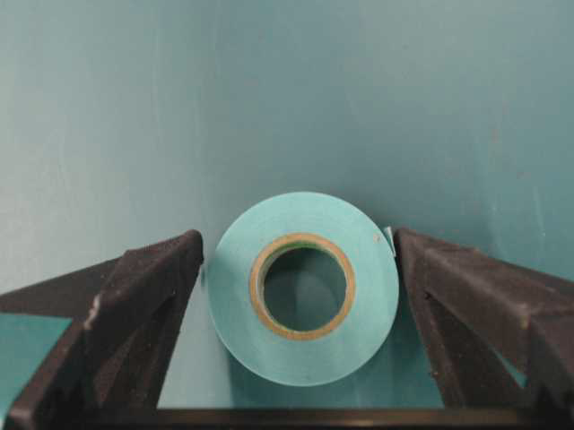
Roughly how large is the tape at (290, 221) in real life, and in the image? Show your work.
Actual span ≈ 5.3 cm
Edge pixels: (284, 194), (321, 382)
Span in pixels = √((321 − 284)² + (382 − 194)²) = 192 px
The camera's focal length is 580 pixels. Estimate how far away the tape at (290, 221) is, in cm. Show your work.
Depth = focal length × actual span ÷ span in pixels = 580 × 5.3 ÷ 192 = 16.0 cm
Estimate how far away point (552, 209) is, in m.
0.168
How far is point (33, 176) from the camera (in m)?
0.191
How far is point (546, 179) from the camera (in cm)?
17.0
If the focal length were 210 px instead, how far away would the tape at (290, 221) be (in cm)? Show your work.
Depth = focal length × actual span ÷ span in pixels = 210 × 5.3 ÷ 192 = 5.8 cm
